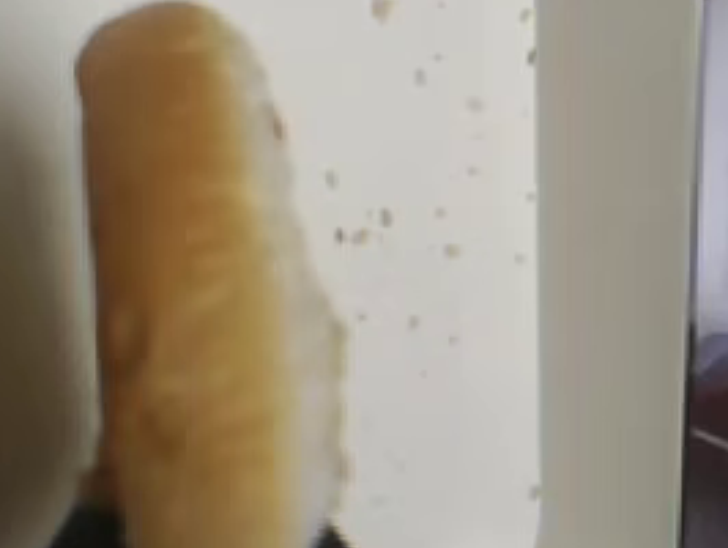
The nearer to the camera, of the spot at (x=474, y=72) and the spot at (x=225, y=193), is the spot at (x=225, y=193).
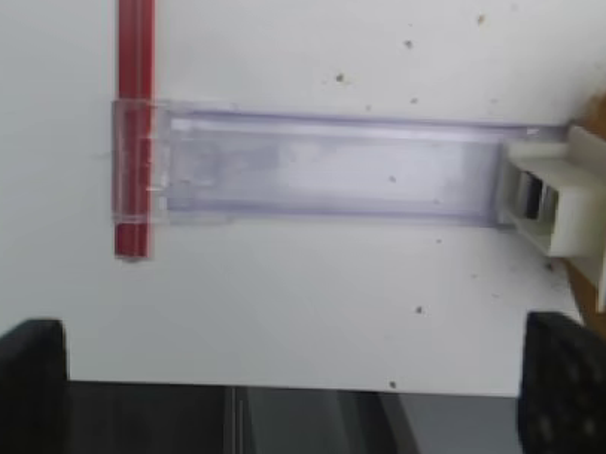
The nearer to the camera, of the spot at (x=423, y=442) and the spot at (x=419, y=326), is the spot at (x=419, y=326).
